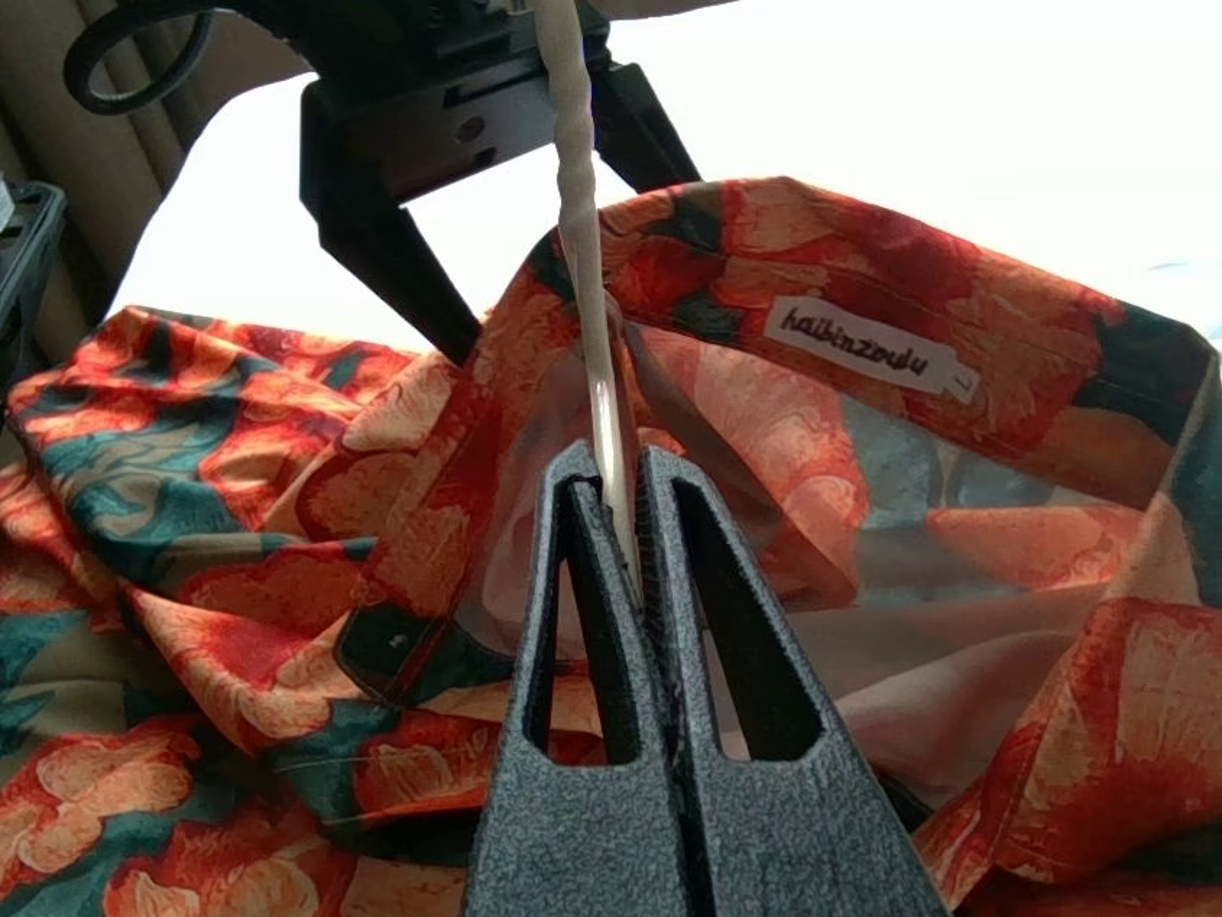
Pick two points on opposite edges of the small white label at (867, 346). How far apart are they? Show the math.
Physical size ≈ 5.2 cm
Opposite edges: (770, 311), (976, 386)
Apparent size = √((976 - 770)² + (386 - 311)²) = 219 px
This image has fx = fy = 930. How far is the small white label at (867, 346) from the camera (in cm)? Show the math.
Depth = focal length × physical size / apparent size = 930 × 5.2 / 219 = 22.1 cm
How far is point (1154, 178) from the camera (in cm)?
47.8
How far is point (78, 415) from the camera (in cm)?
43.4
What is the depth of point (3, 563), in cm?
38.5
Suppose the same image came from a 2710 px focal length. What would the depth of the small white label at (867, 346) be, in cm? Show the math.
Depth = focal length × physical size / apparent size = 2710 × 5.2 / 219 = 64.3 cm
